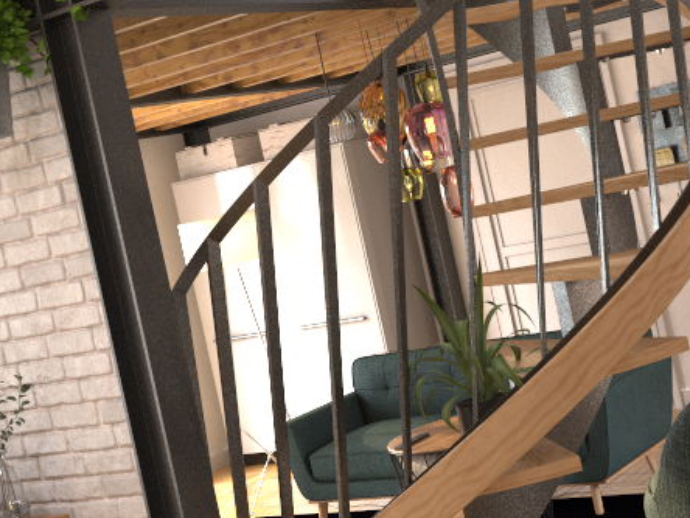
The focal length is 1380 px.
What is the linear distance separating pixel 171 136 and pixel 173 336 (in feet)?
20.4

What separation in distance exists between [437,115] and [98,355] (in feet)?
7.37

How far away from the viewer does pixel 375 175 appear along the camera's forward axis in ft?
29.2

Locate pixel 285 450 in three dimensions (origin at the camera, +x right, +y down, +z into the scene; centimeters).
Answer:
(-16, 53, 397)

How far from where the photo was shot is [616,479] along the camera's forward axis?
691 cm

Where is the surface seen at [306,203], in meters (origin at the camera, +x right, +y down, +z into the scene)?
(-0.24, -0.36, 8.91)

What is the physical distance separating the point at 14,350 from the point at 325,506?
11.0 ft

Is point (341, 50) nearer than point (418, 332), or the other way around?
point (341, 50)

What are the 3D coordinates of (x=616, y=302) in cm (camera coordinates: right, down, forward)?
(74, 12, 371)

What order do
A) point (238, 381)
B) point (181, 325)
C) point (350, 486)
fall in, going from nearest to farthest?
1. point (181, 325)
2. point (350, 486)
3. point (238, 381)

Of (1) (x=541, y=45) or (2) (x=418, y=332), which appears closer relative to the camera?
(1) (x=541, y=45)

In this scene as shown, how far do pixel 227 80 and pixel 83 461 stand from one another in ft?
10.8

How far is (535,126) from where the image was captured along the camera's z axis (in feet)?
12.2

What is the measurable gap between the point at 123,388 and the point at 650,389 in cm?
336

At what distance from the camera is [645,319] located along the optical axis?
3.74m

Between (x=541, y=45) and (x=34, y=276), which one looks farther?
(x=541, y=45)

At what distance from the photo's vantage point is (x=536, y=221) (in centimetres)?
373

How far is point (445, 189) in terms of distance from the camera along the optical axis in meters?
6.08

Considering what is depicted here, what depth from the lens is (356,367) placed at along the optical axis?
7792 millimetres

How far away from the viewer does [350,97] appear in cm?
373

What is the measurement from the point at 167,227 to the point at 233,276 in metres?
0.73

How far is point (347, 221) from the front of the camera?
875 cm

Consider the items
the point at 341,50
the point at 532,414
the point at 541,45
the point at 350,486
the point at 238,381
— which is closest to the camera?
the point at 532,414
